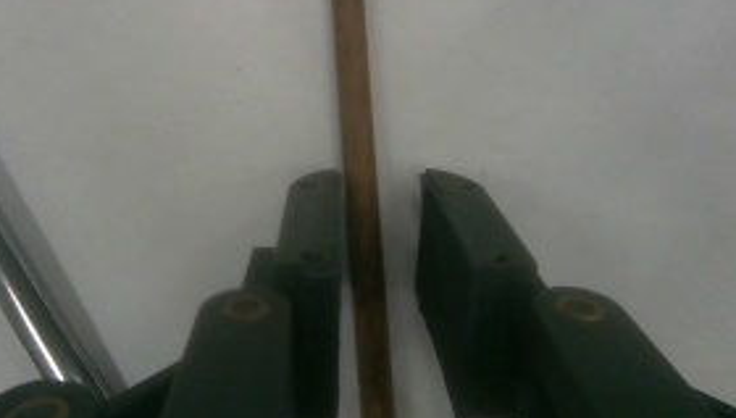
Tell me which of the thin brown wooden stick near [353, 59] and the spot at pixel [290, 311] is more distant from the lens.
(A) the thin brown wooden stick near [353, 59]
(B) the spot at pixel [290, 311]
A
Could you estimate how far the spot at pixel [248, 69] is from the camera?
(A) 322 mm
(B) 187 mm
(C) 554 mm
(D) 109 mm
D
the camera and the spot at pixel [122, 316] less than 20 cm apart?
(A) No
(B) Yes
B
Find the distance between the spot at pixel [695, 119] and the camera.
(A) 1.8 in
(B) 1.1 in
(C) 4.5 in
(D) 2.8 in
C
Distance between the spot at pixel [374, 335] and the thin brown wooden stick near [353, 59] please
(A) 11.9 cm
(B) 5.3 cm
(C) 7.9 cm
B
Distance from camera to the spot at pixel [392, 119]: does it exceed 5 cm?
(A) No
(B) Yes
B
